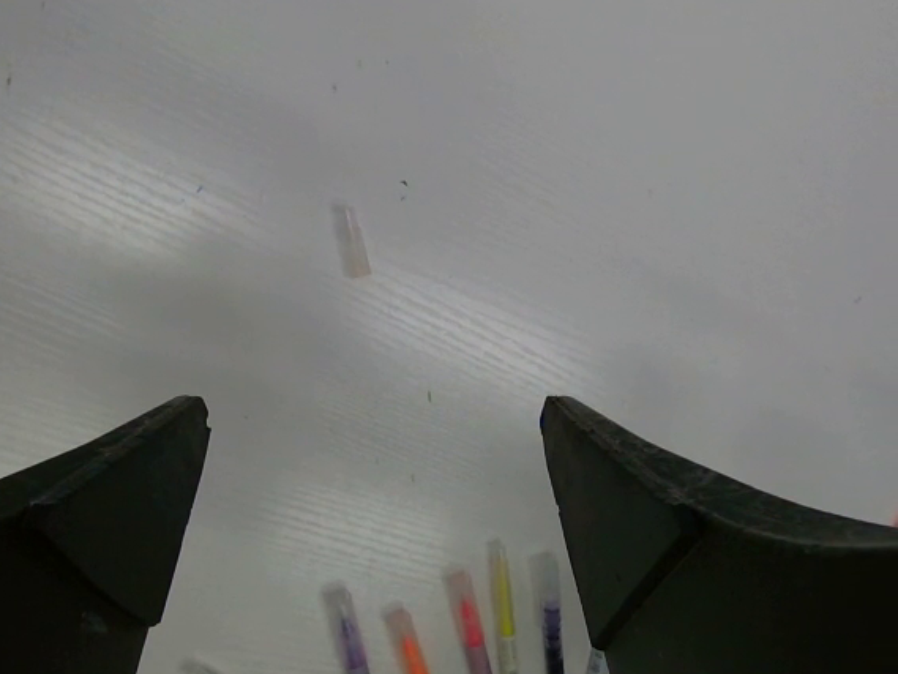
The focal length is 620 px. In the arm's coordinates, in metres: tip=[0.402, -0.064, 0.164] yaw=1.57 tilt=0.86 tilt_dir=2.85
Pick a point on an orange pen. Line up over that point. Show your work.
Orange pen: at (398, 619)
Spot straight below the gripper: (285, 353)
Gap right in the image ≈ 0.057 m
Gap up in the image ≈ -0.144 m
Image right, in the arm's axes = (cos(yaw), sin(yaw)) = (cos(1.57), sin(1.57)) = (0.001, 1.000)
Image up, in the arm's axes = (-sin(yaw), cos(yaw)) = (-1.000, 0.001)
Move = gap right * image right + gap up * image up = 0.057 * (0.001, 1.000) + (-0.144) * (-1.000, 0.001) = (0.144, 0.057) m
Goal = tip + move = (0.402, -0.064) + (0.144, 0.057) = (0.546, -0.007) m
Length of the move = sqrt(0.144^2 + 0.057^2) = 0.155 m
Lined up to begin with (within 0.02 m)? 0.155 >= 0.02, so no
